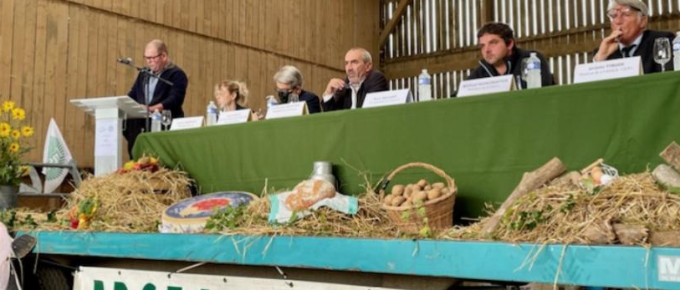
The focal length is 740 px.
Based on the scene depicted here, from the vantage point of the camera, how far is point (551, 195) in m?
2.30

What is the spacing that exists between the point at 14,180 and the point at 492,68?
3.04m

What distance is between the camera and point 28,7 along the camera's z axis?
7474 millimetres

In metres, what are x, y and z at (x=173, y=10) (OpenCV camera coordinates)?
(-2.01, -1.62, 8.91)

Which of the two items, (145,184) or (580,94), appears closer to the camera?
(580,94)

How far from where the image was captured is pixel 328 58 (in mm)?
11240

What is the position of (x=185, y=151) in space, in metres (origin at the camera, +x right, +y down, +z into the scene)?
(-0.87, 0.04, 4.18)

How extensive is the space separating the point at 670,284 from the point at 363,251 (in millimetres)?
1011

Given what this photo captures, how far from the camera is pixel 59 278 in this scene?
4131 millimetres

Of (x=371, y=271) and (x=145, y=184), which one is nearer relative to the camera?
(x=371, y=271)

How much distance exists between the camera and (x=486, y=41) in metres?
3.89

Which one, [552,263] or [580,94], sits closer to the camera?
[552,263]

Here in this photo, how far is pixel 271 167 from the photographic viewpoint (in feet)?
12.0

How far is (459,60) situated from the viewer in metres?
11.5

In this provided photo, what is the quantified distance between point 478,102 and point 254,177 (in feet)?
4.30

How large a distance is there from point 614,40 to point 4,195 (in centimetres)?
366

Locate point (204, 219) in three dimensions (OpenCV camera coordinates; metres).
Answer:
(-0.57, 0.31, 3.13)

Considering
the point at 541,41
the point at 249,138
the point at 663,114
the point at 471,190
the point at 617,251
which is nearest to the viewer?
the point at 617,251

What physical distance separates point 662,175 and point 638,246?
29 cm

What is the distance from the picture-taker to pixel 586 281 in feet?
6.67

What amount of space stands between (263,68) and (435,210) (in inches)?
304

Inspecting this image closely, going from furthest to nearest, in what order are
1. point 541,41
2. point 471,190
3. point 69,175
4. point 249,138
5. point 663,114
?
point 541,41
point 69,175
point 249,138
point 471,190
point 663,114

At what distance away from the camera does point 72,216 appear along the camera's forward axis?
3.79 m
